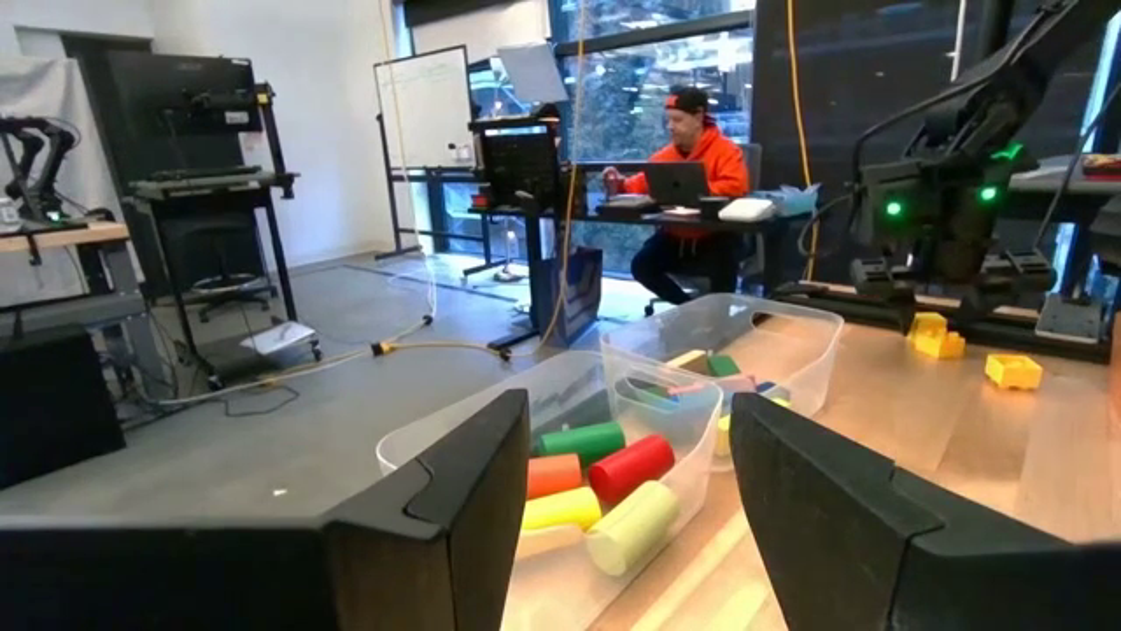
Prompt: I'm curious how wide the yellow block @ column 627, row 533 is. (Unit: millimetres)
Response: Roughly 31 mm.

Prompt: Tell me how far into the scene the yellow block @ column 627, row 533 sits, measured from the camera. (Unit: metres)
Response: That's 0.322 m.

